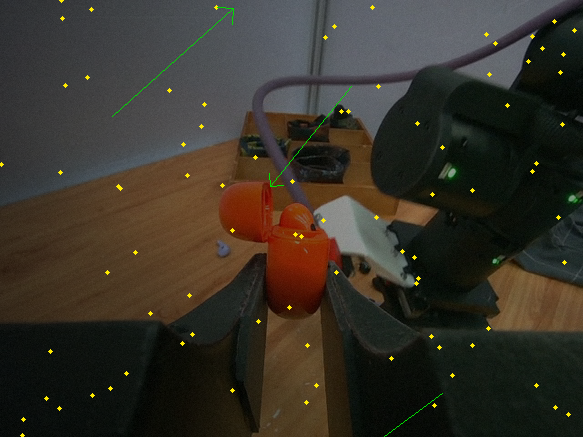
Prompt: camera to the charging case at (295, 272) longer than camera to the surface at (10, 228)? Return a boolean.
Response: false

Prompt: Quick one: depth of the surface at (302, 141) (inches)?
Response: 26.5 inches

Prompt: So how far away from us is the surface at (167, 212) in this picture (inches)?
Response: 20.8 inches

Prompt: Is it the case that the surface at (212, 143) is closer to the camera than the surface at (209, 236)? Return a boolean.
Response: false

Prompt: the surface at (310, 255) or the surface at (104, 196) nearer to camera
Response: the surface at (310, 255)

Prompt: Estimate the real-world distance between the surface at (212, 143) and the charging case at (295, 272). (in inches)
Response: 29.1 inches

